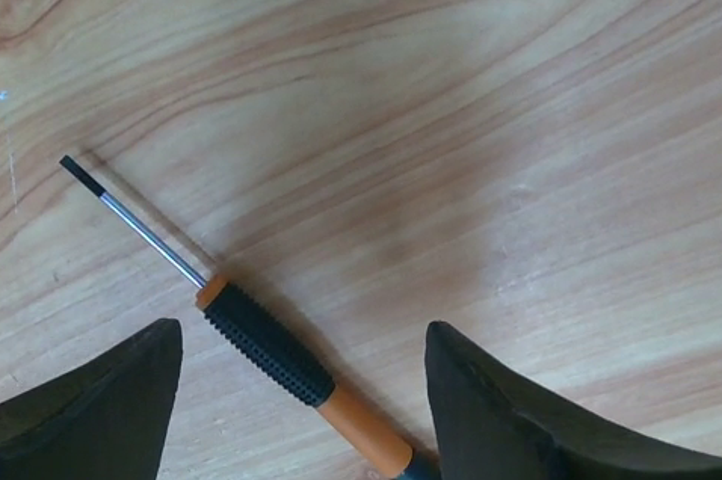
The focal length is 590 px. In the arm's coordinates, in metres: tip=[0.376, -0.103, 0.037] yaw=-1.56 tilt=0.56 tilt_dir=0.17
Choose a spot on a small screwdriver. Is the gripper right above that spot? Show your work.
Small screwdriver: at (234, 314)
Going straight down, the gripper lands at: (310, 306)
Error right in the image ≈ -0.019 m
Error up in the image ≈ 0.000 m
Image right, in the arm's axes = (cos(yaw), sin(yaw)) = (cos(-1.56), sin(-1.56)) = (0.011, -1.000)
Image up, in the arm's axes = (-sin(yaw), cos(yaw)) = (1.000, 0.011)
Move = error right × image right + error up × image up = -0.019 × (0.011, -1.000) + 0.000 × (1.000, 0.011) = (0.000, 0.019) m
Goal = tip + move = (0.376, -0.103) + (0.000, 0.019) = (0.376, -0.084) m
Length of the move = √(0.000² + 0.019²) = 0.019 m
Lined up (within 0.02 m)? 0.019 < 0.02, so yes
